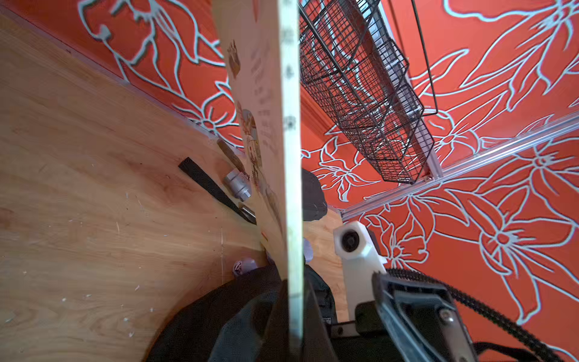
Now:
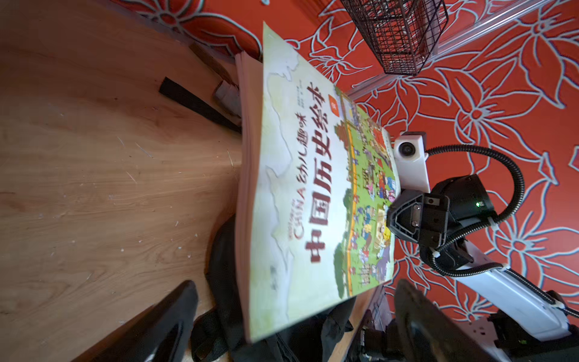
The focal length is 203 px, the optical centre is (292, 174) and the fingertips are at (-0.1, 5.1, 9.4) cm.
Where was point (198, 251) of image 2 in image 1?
[144, 332]
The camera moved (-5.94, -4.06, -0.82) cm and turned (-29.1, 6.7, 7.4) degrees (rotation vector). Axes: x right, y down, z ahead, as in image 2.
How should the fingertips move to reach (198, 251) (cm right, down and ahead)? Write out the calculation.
In image 1: (144, 332)
Lens distortion: small, but non-square pixels can throw off triangulation
Depth by eye ≈ 30.2 cm
Right of the camera ≈ -14.1 cm
Down from the camera ≈ 10.7 cm
From the fingertips = (right, down, depth) − fingertips = (-14.1, 10.7, 30.2) − (-0.1, 5.1, 9.4) = (-14.0, 5.6, 20.8) cm
Between the fingers? no
